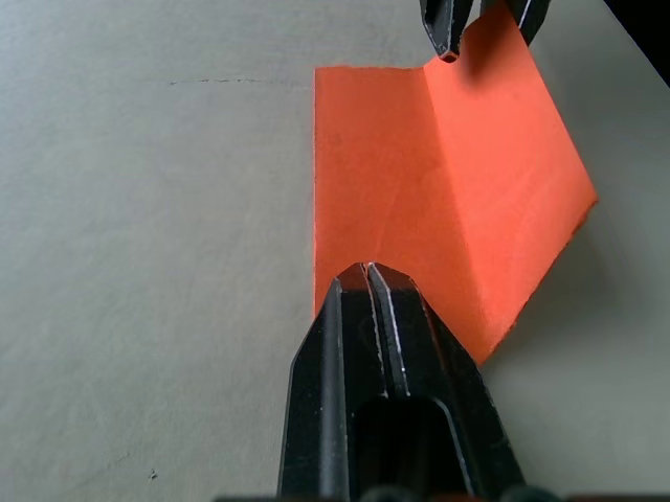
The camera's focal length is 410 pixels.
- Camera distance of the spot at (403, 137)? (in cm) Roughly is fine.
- 13 centimetres from the camera.
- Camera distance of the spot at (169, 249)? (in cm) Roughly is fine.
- 11 centimetres from the camera.
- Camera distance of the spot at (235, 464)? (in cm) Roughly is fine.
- 8 centimetres from the camera.
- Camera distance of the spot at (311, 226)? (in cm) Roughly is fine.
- 11 centimetres from the camera.
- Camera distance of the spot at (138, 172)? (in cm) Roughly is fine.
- 12 centimetres from the camera.
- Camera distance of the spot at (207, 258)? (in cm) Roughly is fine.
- 11 centimetres from the camera.
